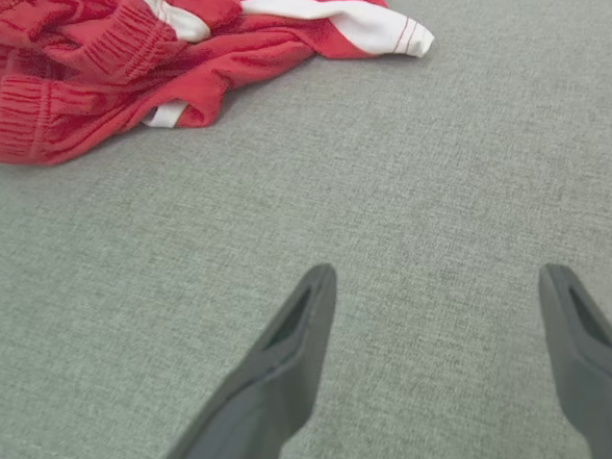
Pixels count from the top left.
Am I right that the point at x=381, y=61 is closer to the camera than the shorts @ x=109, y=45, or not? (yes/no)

No.

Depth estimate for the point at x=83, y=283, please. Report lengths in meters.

The depth is 0.212 m.

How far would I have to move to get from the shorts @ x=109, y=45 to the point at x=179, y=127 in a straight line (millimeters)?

44 mm

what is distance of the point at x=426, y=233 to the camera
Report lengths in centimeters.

Close to 18.6 cm.

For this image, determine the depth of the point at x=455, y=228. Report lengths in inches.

Looks like 7.3 in.

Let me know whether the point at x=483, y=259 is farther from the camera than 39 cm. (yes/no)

No.

